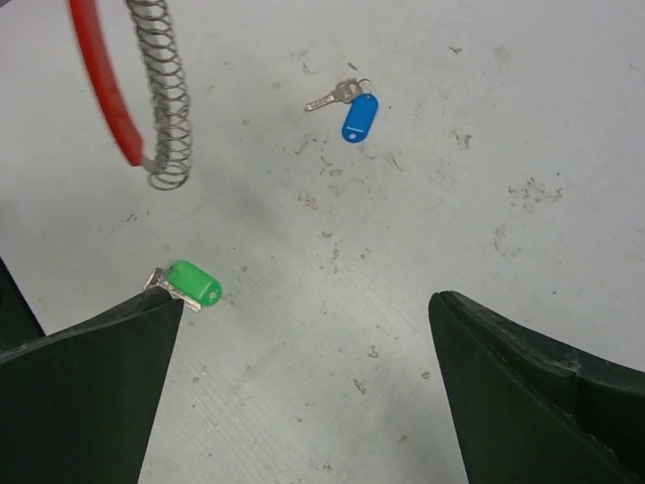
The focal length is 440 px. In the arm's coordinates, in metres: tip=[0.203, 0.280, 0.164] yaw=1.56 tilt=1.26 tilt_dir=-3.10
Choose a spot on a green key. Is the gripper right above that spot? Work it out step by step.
Green key: at (190, 281)
Spot straight below the gripper: (347, 358)
Error right in the image: about -0.118 m
Error up in the image: about 0.059 m
Image right, in the arm's axes = (cos(yaw), sin(yaw)) = (cos(1.56), sin(1.56)) = (0.011, 1.000)
Image up, in the arm's axes = (-sin(yaw), cos(yaw)) = (-1.000, 0.011)
Move = error right * image right + error up * image up = -0.118 * (0.011, 1.000) + 0.059 * (-1.000, 0.011) = (-0.060, -0.117) m
New position = tip + move = (0.203, 0.280) + (-0.060, -0.117) = (0.143, 0.163) m
Length of the move = sqrt((-0.060)^2 + (-0.117)^2) = 0.131 m
Lined up (within 0.02 m)? 0.131 >= 0.02, so no
